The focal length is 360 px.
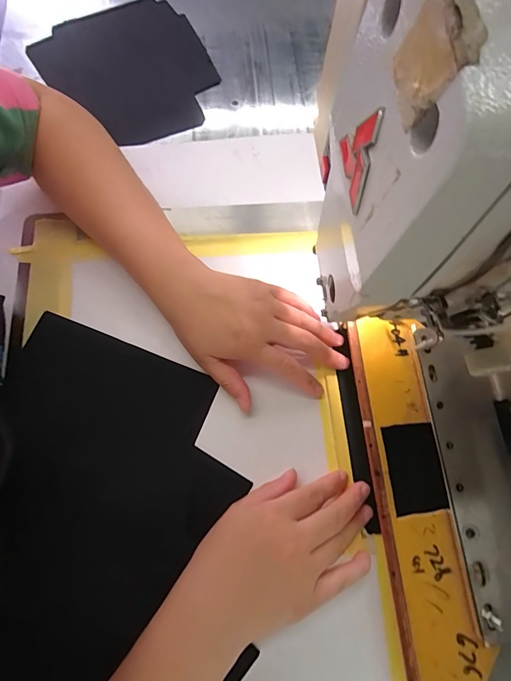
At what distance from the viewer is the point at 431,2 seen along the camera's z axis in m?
0.099

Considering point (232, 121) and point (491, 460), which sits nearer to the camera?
point (491, 460)

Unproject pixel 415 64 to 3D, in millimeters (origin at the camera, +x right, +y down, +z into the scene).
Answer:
(48, -83, 107)

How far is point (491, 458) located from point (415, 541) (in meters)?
0.088

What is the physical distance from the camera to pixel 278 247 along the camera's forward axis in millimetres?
371

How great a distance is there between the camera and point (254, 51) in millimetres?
445

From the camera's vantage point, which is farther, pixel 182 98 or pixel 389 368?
pixel 182 98

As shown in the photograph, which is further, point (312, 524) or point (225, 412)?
point (225, 412)

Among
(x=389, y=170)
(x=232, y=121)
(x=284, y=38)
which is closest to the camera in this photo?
(x=389, y=170)

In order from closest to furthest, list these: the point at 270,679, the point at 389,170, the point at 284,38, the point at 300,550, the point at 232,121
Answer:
the point at 389,170, the point at 300,550, the point at 270,679, the point at 232,121, the point at 284,38

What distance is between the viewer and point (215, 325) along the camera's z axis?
0.294 metres

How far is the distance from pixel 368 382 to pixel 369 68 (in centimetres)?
22.4

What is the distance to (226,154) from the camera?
397 millimetres

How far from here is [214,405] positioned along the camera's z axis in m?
0.317

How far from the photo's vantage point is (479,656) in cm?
24.5

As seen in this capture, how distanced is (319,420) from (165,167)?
31.0 cm

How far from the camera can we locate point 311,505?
0.262 m

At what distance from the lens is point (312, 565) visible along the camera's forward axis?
0.240m

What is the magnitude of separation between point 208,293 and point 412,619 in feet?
0.911

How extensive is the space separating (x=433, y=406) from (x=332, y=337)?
0.327ft

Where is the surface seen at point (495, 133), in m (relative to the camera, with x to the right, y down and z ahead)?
(0.063, -0.055, 0.094)

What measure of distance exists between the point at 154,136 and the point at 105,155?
100 mm

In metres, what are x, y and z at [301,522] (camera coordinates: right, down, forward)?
(0.032, 0.125, 0.252)
